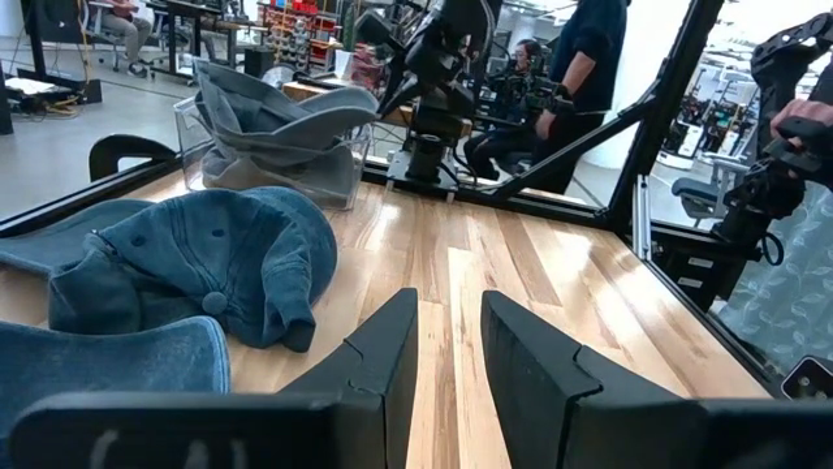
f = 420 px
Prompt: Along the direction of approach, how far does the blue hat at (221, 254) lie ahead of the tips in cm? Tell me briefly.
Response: Close to 22.6 cm.

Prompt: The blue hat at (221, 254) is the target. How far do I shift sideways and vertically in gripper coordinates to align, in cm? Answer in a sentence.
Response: It's 17.5 cm left and 7.6 cm down.

